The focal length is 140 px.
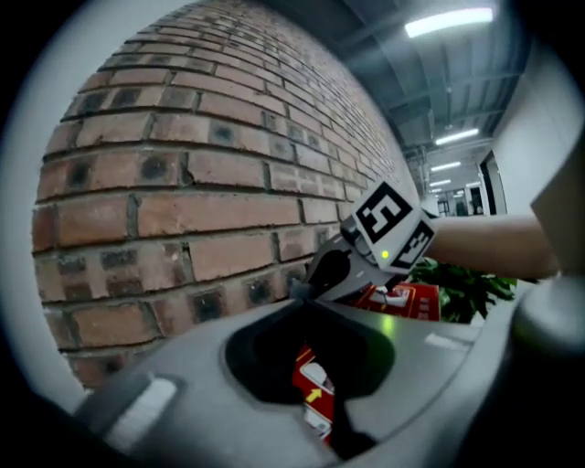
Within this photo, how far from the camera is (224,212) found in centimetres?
16.5

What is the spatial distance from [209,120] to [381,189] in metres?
0.251

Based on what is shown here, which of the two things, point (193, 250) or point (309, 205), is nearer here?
point (193, 250)

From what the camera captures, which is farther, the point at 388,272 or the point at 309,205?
the point at 309,205

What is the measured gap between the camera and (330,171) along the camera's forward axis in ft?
1.086

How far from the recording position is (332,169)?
1.106 ft

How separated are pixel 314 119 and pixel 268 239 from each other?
1.160 feet

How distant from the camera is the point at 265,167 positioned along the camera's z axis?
210mm

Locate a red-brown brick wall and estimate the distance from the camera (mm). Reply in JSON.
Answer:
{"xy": [184, 211], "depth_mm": 133}

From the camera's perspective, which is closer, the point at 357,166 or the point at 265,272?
the point at 265,272

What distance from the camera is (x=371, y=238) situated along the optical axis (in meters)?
0.129

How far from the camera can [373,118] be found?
2.972ft

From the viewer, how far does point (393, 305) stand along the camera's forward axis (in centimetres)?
17.3

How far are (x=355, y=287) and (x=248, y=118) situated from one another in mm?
309

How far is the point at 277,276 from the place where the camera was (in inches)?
8.17

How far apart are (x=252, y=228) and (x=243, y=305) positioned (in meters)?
0.109

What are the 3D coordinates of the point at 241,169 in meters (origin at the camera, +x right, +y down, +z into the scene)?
(-0.082, -0.092, 0.183)

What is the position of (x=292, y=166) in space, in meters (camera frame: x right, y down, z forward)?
(-0.009, -0.125, 0.249)
